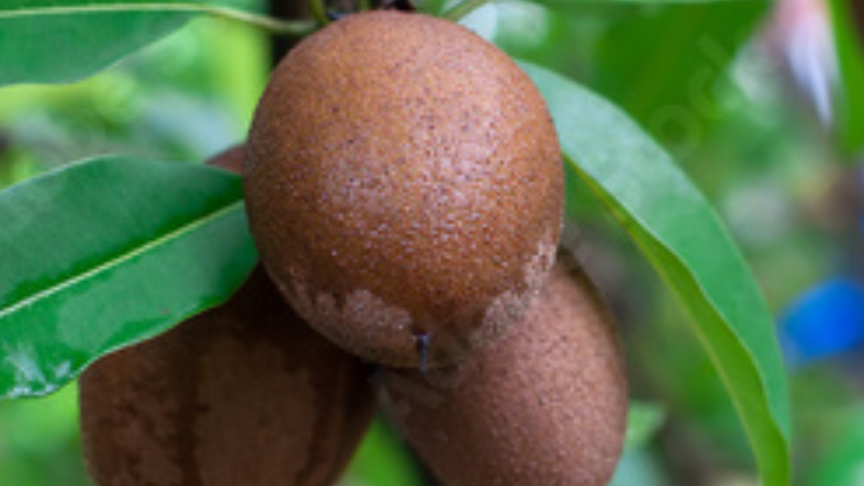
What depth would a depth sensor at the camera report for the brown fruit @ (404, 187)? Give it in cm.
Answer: Approx. 37.9 cm.
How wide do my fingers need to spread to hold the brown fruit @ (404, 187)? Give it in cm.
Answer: Approx. 5.6 cm.
